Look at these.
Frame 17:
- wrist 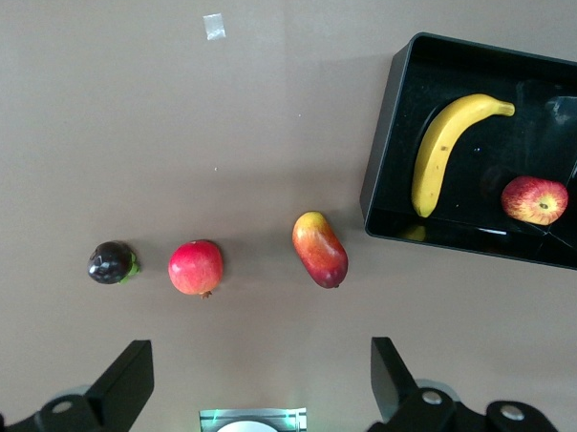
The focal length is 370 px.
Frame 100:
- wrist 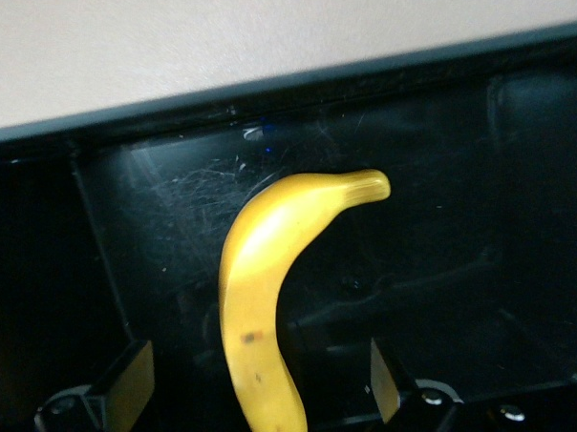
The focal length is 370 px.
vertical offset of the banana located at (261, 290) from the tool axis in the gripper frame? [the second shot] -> In the gripper frame, the vertical correction needed to align with the banana located at (261, 290) is 17 millimetres up.
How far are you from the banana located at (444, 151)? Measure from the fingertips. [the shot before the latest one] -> Measured at the fingertips, my distance to the banana located at (444, 151) is 419 millimetres.
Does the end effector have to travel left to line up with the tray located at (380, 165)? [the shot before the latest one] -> no
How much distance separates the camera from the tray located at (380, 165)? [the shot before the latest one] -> The distance from the camera to the tray located at (380, 165) comes out to 439 millimetres.
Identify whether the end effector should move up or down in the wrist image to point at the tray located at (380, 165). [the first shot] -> Aiming the end effector at the tray located at (380, 165) requires, in the camera image, a move up.
